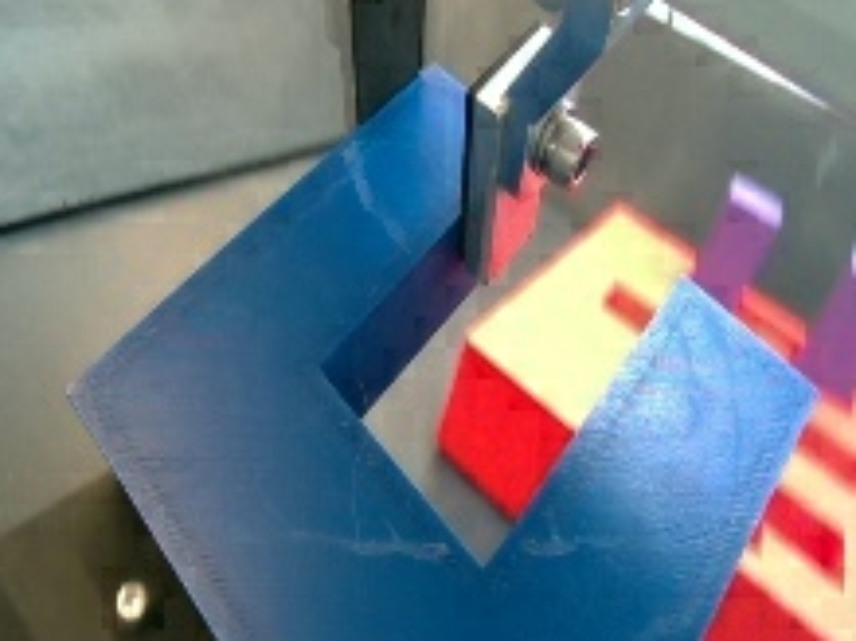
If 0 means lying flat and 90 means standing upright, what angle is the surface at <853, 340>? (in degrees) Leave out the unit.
88
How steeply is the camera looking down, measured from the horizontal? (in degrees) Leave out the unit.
29
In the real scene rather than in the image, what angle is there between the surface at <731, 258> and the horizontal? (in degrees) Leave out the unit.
89
